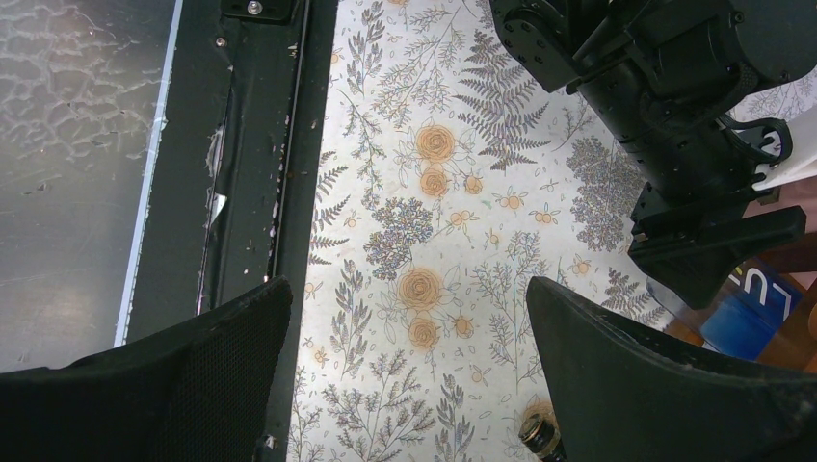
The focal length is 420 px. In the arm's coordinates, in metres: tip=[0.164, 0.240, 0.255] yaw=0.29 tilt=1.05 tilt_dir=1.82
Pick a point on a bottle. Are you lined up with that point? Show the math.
Bottle: pixel (540, 435)
Going straight down, the gripper lands at: (394, 301)
Gap right in the image ≈ 0.123 m
Gap up in the image ≈ -0.114 m
Image right, in the arm's axes = (cos(yaw), sin(yaw)) = (cos(0.29), sin(0.29)) = (0.958, 0.286)
Image up, in the arm's axes = (-sin(yaw), cos(yaw)) = (-0.286, 0.958)
Move = gap right * image right + gap up * image up = 0.123 * (0.958, 0.286) + (-0.114) * (-0.286, 0.958) = (0.150, -0.074) m
Target = tip + move = (0.164, 0.240) + (0.150, -0.074) = (0.314, 0.166) m
Distance to move = sqrt(0.150^2 + (-0.074)^2) = 0.167 m
Lined up (within 0.02 m)? 0.167 >= 0.02, so no
